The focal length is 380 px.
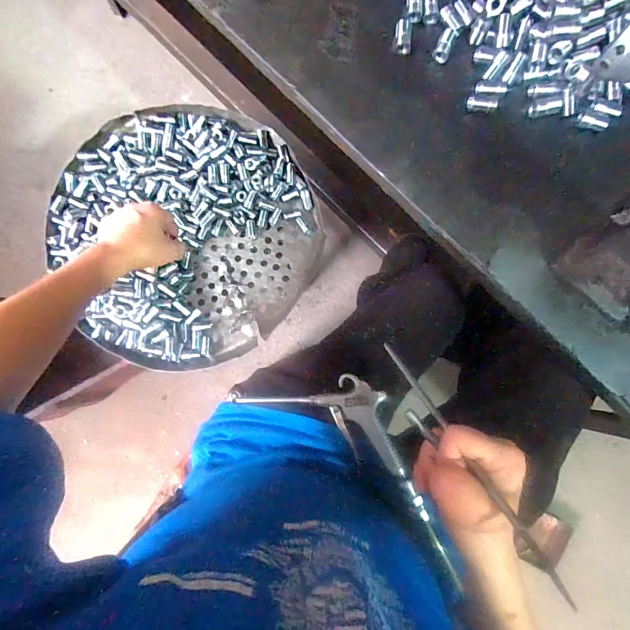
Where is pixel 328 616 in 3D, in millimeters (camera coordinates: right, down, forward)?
(8, 178, 217)

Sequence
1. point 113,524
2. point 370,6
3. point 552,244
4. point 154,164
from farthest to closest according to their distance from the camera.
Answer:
1. point 113,524
2. point 154,164
3. point 370,6
4. point 552,244

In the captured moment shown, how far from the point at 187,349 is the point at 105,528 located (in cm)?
61.5

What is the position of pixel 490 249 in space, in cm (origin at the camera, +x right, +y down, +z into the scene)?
(17.0, -6.3, 36.4)

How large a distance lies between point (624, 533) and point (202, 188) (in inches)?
54.88

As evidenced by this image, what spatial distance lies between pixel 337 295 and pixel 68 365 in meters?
0.642

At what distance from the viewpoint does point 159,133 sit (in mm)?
580

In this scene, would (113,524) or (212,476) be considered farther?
(113,524)

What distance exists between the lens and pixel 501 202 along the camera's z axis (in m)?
0.375

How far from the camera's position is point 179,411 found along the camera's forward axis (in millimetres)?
937

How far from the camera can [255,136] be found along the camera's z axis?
58.7cm

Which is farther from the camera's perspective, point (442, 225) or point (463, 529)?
point (442, 225)

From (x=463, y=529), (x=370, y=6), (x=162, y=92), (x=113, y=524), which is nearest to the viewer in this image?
(x=463, y=529)

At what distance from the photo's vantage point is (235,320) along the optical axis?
55.4 cm

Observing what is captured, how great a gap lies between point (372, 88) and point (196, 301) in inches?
14.31

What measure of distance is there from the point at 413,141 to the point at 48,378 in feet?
2.883

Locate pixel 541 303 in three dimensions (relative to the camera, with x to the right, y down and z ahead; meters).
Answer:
(0.221, -0.011, 0.363)

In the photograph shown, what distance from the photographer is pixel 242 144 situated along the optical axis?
0.574 meters

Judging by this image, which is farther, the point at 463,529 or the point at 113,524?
the point at 113,524

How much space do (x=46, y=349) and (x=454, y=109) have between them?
1.478 ft

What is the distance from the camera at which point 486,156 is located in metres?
0.382

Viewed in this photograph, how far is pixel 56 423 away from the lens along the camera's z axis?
89.0cm

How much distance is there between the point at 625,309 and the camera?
349mm
